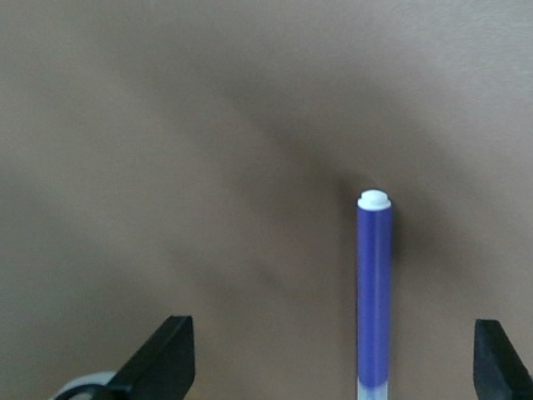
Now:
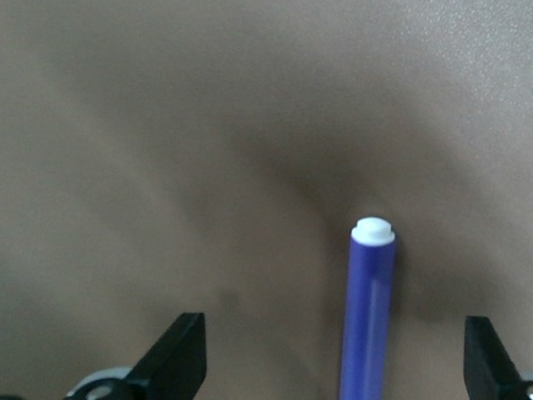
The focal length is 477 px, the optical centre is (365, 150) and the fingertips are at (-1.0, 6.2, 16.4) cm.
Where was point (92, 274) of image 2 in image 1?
[154, 243]
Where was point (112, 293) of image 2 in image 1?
[170, 258]
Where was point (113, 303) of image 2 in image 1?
[171, 266]
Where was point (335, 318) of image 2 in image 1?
[349, 271]
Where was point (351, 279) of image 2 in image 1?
[359, 244]
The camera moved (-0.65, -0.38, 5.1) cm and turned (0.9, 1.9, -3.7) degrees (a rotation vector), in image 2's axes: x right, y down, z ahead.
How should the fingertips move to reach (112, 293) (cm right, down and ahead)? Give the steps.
Match in image 1: (170, 258)
Lens distortion: small
With the camera's turn undone = (170, 258) rotated by (-0.9, -1.9, 3.7) degrees = (144, 254)
Disparity in y = 254 − 293 = -39 px
Pixels from centre = 254 − 150 = 104 px
Depth = (focal length × move down − pixels from centre × move ahead) ÷ disparity = (477 × (-0.38) − 104 × 5.1) ÷ (-39) = (-181.26 − 530.4) ÷ (-39) = -711.66 ÷ (-39) = 18.2 cm
Right of the camera ≈ -9.8 cm
Down from the camera ≈ 5.5 cm
From the fingertips = (right, down, depth) − fingertips = (-9.8, 5.5, 18.2) − (-1.0, 6.2, 16.4) = (-8.8, -0.7, 1.8) cm
Between the fingers? no
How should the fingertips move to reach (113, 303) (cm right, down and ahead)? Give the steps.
Match in image 1: (171, 266)
Lens distortion: small
With the camera's turn undone = (171, 266) rotated by (-0.9, -1.9, 3.7) degrees = (144, 262)
Disparity in y = 262 − 303 = -41 px
Pixels from centre = 262 − 150 = 112 px
Depth = (focal length × move down − pixels from centre × move ahead) ÷ disparity = (477 × (-0.38) − 112 × 5.1) ÷ (-41) = (-181.26 − 571.2) ÷ (-41) = -752.46 ÷ (-41) = 18.4 cm
Right of the camera ≈ -9.9 cm
Down from the camera ≈ 6.0 cm
From the fingertips = (right, down, depth) − fingertips = (-9.9, 6.0, 18.4) − (-1.0, 6.2, 16.4) = (-8.9, -0.2, 2.0) cm
Between the fingers? no
